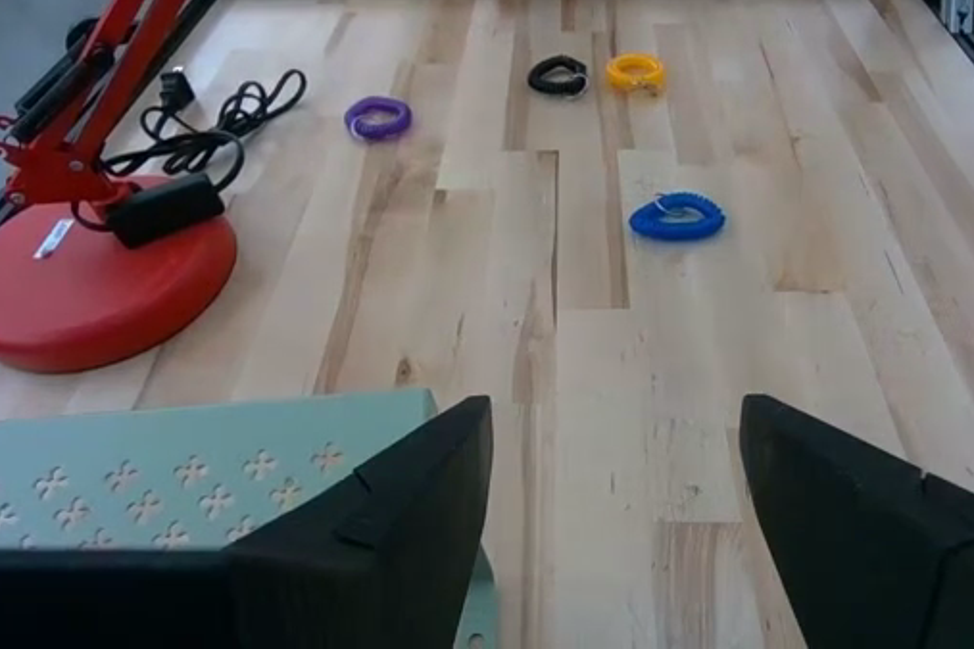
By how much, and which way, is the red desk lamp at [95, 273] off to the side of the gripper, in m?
0.285 to the left
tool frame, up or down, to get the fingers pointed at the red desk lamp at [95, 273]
down
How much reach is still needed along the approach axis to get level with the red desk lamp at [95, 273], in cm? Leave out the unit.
24.8
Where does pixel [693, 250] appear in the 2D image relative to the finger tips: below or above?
above
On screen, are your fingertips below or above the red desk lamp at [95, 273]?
below
